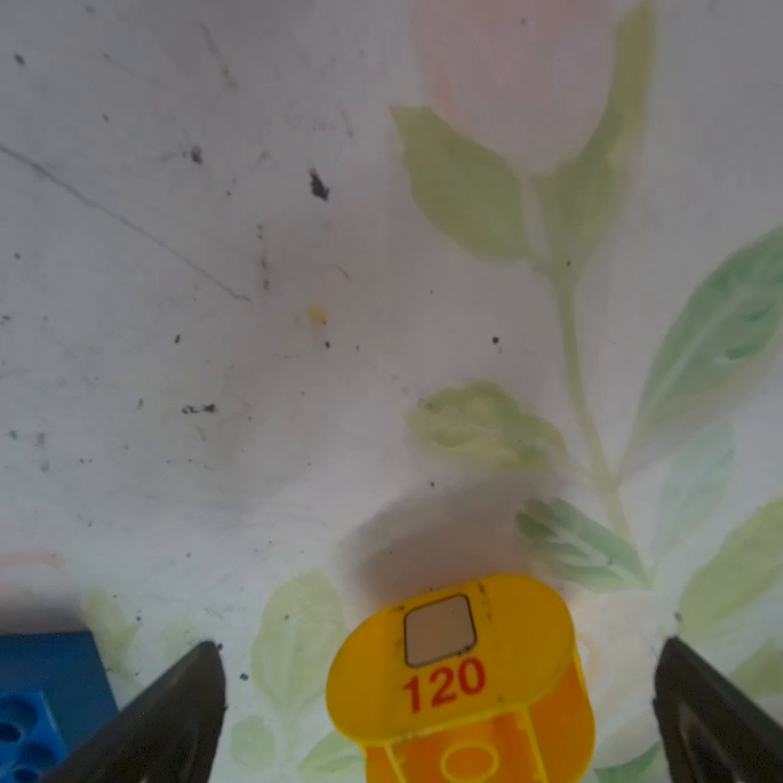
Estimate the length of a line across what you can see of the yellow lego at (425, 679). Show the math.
Real size ≈ 6.4 cm
Edge pixels: (328, 679), (583, 679)
Size in the image = 583 - 328 = 255 px
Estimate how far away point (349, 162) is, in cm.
9.6
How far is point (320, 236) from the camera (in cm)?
10.0
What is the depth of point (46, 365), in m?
0.106
